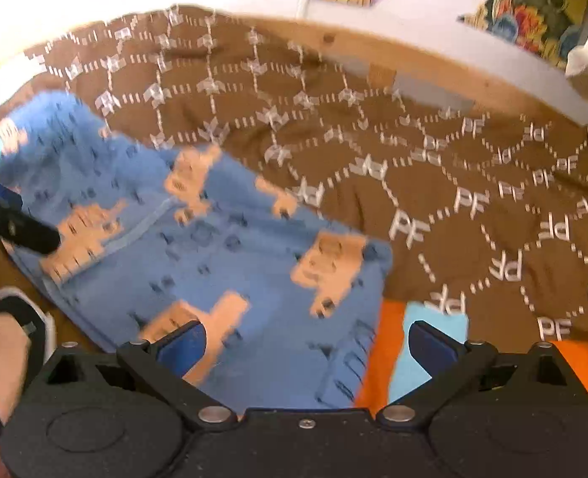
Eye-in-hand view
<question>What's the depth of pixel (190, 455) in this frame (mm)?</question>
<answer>43</answer>
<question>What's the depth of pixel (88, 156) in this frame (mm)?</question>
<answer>270</answer>
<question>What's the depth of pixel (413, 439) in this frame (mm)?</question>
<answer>46</answer>
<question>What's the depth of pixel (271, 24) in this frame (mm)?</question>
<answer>480</answer>
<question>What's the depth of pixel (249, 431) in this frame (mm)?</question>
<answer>50</answer>
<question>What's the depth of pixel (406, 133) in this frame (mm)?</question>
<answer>395</answer>
